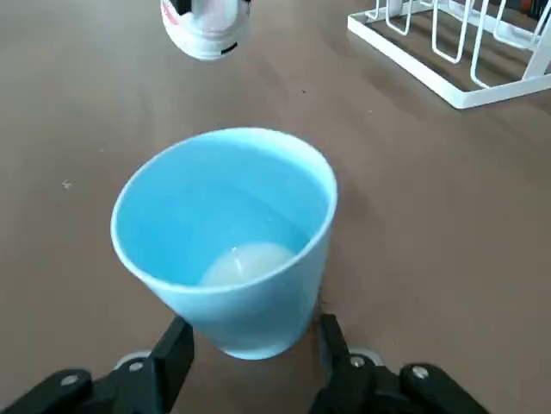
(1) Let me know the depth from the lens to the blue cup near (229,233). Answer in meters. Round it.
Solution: about 0.17 m
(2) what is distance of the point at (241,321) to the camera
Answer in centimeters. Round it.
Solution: about 11 cm
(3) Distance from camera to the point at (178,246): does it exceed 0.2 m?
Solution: no
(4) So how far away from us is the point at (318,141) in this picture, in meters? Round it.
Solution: about 0.27 m
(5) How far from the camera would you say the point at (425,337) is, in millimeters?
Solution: about 155 mm
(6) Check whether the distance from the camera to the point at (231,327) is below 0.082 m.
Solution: no
